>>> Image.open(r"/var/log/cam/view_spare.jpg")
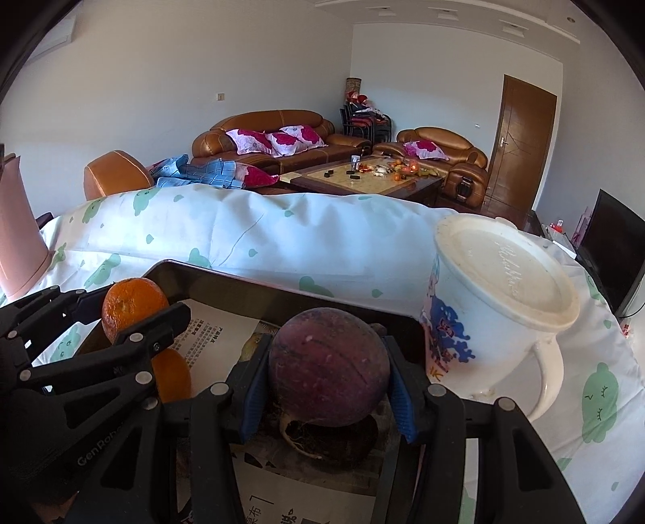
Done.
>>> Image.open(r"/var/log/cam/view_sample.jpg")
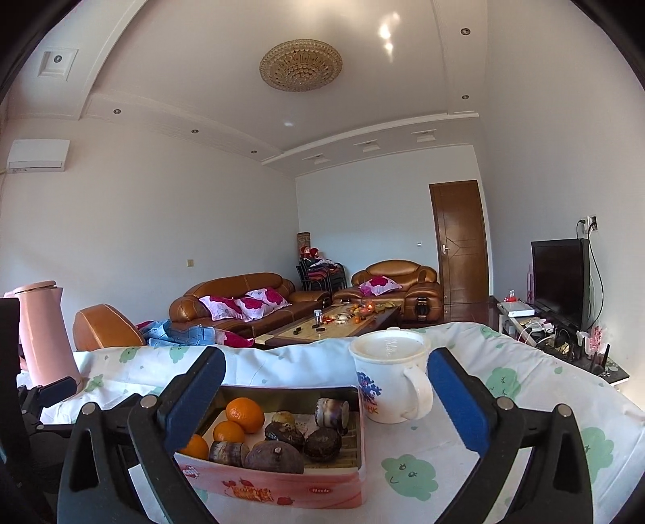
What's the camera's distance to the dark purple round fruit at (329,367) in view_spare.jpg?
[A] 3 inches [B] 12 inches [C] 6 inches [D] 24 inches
A
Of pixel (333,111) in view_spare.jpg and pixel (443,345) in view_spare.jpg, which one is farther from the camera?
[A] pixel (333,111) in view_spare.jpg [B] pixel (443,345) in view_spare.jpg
A
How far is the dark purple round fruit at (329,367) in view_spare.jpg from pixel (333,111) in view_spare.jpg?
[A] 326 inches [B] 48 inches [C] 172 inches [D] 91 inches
C
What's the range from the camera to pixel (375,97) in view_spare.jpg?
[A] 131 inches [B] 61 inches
A
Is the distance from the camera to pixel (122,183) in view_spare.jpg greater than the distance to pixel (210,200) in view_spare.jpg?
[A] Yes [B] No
A
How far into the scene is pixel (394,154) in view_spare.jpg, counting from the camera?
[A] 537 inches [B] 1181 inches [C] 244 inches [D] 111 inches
D
